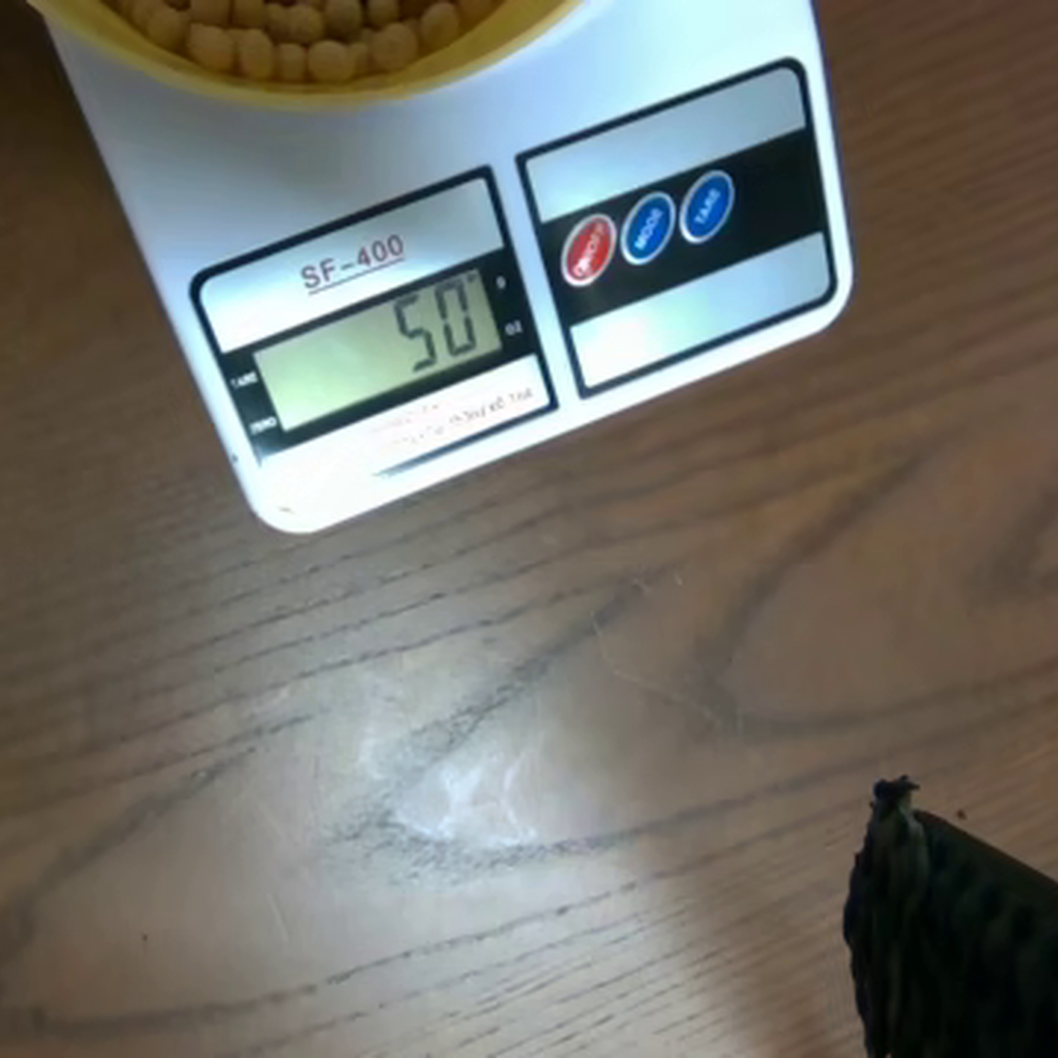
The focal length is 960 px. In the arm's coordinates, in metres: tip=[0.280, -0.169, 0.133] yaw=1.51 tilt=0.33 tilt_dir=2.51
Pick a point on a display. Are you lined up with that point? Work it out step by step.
Display: at (407, 339)
Going straight down, the gripper lands at: (297, 566)
Offset right in the picture ≈ 0.023 m
Offset up in the picture ≈ 0.053 m
Picture right, in the arm's axes = (cos(yaw), sin(yaw)) = (cos(1.51), sin(1.51)) = (0.061, 0.998)
Picture up, in the arm's axes = (-sin(yaw), cos(yaw)) = (-0.998, 0.061)
Move = offset right × picture right + offset up × picture up = 0.023 × (0.061, 0.998) + 0.053 × (-0.998, 0.061) = (-0.051, 0.026) m
New position = tip + move = (0.280, -0.169) + (-0.051, 0.026) = (0.229, -0.143) m
Distance to move = √((-0.051)² + 0.026²) = 0.057 m
Lined up (within 0.02 m)? 0.057 ≥ 0.02, so no
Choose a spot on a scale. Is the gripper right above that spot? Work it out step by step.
Scale: at (477, 260)
Going straight down, the gripper lands at: (297, 566)
Offset right in the picture ≈ 0.038 m
Offset up in the picture ≈ 0.070 m
Picture right, in the arm's axes = (cos(yaw), sin(yaw)) = (cos(1.51), sin(1.51)) = (0.061, 0.998)
Picture up, in the arm's axes = (-sin(yaw), cos(yaw)) = (-0.998, 0.061)
Move = offset right × picture right + offset up × picture up = 0.038 × (0.061, 0.998) + 0.070 × (-0.998, 0.061) = (-0.068, 0.042) m
New position = tip + move = (0.280, -0.169) + (-0.068, 0.042) = (0.212, -0.127) m
Distance to move = √((-0.068)² + 0.042²) = 0.080 m
Lined up (within 0.02 m)? 0.080 ≥ 0.02, so no
